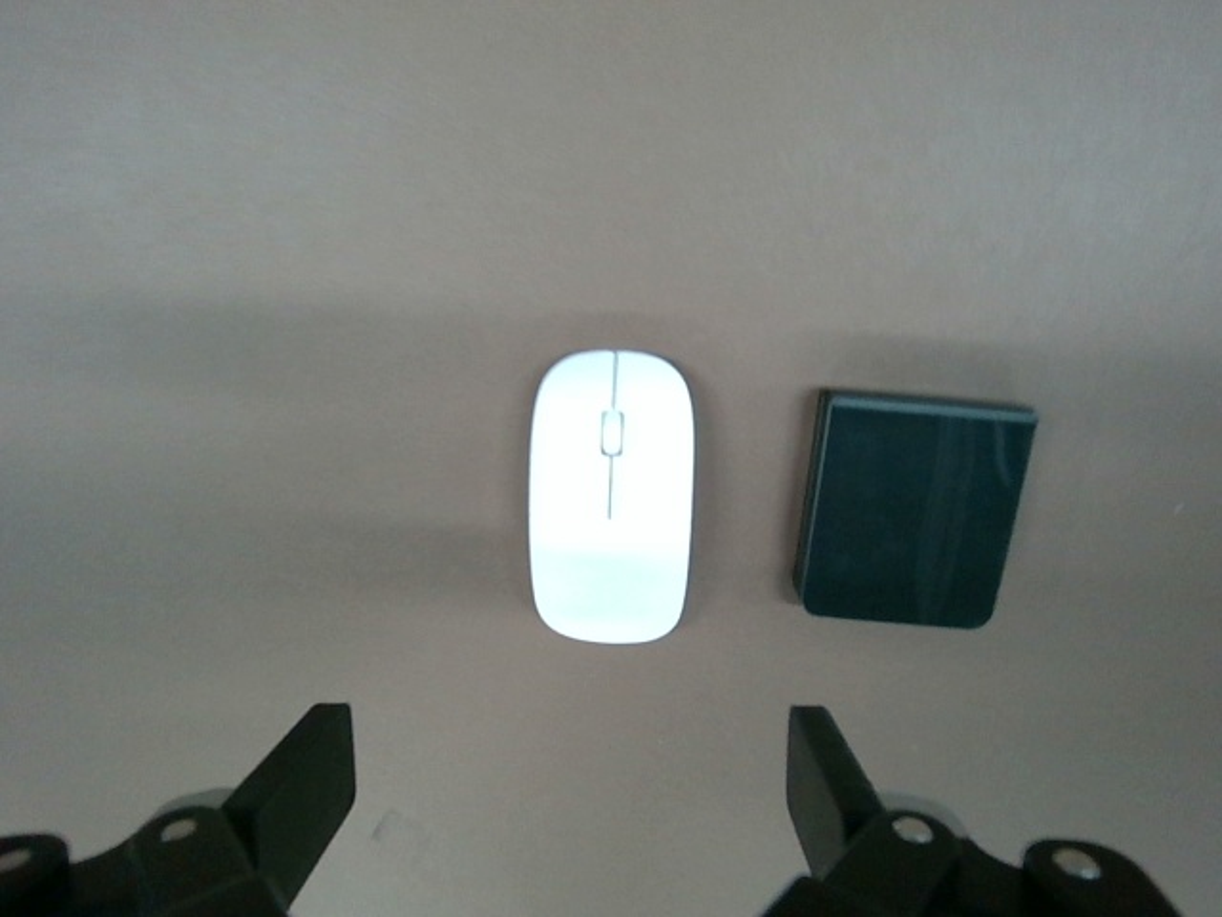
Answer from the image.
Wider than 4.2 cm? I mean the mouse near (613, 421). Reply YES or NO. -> YES
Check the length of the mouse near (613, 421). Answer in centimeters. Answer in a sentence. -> The longest visible dimension of the mouse near (613, 421) is 10.9 cm.
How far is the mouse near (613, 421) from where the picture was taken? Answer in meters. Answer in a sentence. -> The mouse near (613, 421) is at a depth of 0.250 m.
